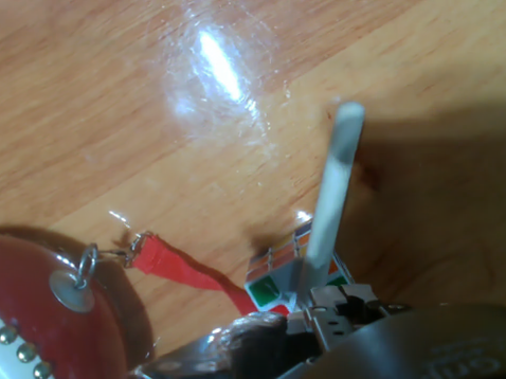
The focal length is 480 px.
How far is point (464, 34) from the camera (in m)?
0.30
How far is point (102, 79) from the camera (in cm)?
31.4
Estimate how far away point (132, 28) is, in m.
0.31
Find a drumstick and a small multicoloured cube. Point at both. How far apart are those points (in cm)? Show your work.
Drumstick: at (348, 125), depth ≈ 24.4 cm
Small multicoloured cube: at (273, 274), depth ≈ 27.6 cm
Gap across the image ≈ 9.0 cm
Depth gap = 27.6 − 24.4 = 3.2 cm
Distance = √(gap across the image² + depth gap²) = √(9.0² + 3.2²) = 9.6 cm
